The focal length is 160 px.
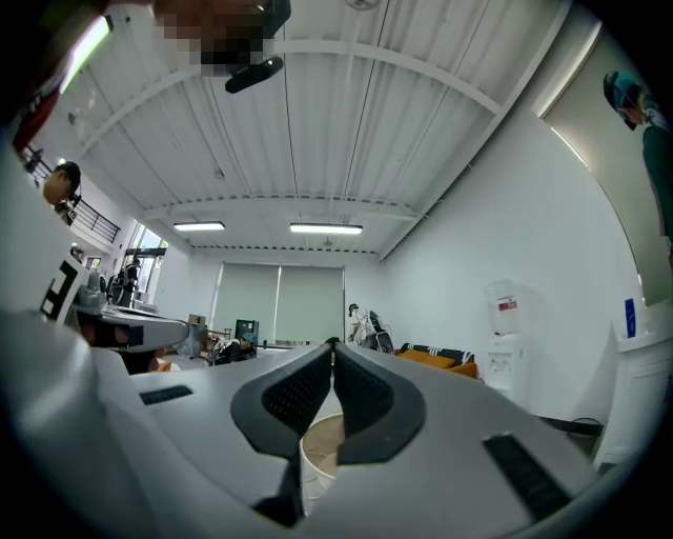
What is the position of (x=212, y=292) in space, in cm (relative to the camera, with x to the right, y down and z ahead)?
(-320.9, 66.3, 348.4)

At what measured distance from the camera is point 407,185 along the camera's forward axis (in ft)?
6.615

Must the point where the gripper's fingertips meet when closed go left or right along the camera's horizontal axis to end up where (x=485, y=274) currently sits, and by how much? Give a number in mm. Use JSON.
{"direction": "right", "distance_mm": 1585}

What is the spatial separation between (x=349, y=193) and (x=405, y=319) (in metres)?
2.483

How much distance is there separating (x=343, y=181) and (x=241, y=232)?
2507mm

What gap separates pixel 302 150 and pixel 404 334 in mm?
3411

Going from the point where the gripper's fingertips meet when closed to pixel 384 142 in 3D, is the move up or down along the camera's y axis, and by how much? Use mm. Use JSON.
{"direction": "up", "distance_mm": 1428}

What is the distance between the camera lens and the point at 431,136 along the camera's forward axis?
129.2 cm

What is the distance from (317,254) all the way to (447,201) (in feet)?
10.055

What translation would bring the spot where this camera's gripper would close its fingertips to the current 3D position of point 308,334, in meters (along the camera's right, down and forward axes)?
(-0.668, 1.567, 3.495)

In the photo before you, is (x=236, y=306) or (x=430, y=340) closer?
(x=430, y=340)

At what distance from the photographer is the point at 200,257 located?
3687 mm

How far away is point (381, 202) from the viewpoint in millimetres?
2375

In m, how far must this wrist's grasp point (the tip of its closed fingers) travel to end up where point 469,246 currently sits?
2.152

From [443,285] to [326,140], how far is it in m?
2.352

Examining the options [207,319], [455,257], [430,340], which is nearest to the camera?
[455,257]

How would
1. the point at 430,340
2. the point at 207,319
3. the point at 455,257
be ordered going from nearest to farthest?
the point at 455,257
the point at 430,340
the point at 207,319

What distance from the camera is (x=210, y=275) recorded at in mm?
3606

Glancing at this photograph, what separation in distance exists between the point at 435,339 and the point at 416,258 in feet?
4.516

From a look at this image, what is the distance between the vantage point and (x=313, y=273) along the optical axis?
4061mm

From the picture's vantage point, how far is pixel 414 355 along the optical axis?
2.111 m

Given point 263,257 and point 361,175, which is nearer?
point 361,175

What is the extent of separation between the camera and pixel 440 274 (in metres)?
2.052

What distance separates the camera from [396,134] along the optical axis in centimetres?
134.7

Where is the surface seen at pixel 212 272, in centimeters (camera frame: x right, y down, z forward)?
(-332.7, 15.0, 364.0)

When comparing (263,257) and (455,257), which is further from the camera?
(263,257)

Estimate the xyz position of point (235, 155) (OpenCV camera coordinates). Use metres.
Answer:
(-1.258, -1.376, 1.527)
